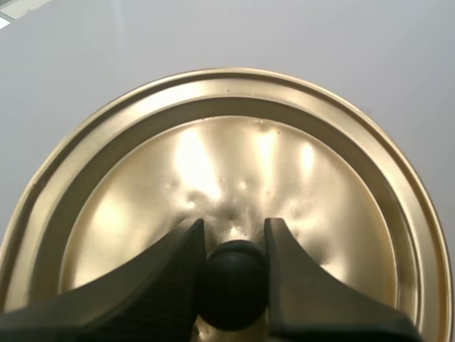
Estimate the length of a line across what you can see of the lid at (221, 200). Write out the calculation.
Actual size ~ 16.0 cm
Endpoints: (30, 183), (437, 221)
Apparent size = sqrt((437 - 30)**2 + (221 - 183)**2) = 409 px
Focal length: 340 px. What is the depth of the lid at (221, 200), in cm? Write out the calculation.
Depth = focal length * actual size / apparent size = 340 * 16.0 / 409 = 13.3 cm
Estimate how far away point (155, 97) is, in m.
0.140
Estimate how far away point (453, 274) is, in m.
0.458
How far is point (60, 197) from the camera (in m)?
0.129
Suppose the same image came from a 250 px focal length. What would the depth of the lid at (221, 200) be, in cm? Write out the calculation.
Depth = focal length * actual size / apparent size = 250 * 16.0 / 409 = 9.8 cm
